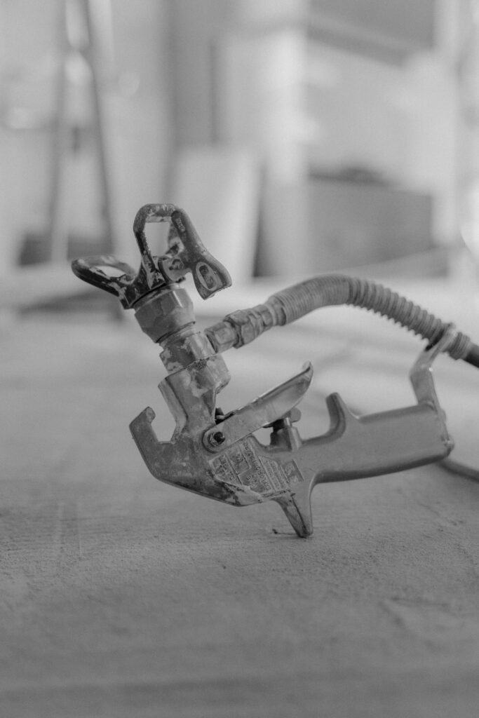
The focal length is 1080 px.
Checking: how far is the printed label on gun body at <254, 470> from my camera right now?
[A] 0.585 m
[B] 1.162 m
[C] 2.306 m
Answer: A
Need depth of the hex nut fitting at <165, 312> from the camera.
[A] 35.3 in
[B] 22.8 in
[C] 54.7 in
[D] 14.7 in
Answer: B
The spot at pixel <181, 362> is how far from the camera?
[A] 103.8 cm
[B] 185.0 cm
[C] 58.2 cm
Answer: C
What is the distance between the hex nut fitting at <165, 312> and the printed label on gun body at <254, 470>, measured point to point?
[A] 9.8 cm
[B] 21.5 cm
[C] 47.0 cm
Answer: A
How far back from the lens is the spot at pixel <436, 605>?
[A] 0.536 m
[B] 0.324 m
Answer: A
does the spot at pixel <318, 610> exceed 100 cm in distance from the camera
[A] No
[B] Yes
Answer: A
